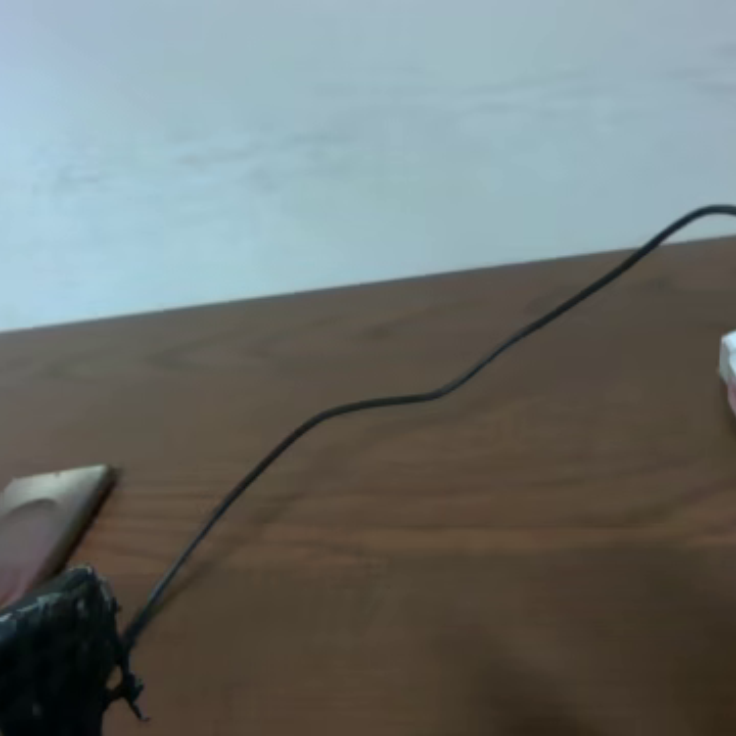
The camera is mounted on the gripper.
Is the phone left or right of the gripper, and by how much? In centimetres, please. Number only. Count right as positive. -23.6
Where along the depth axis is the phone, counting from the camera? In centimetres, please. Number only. 38.0
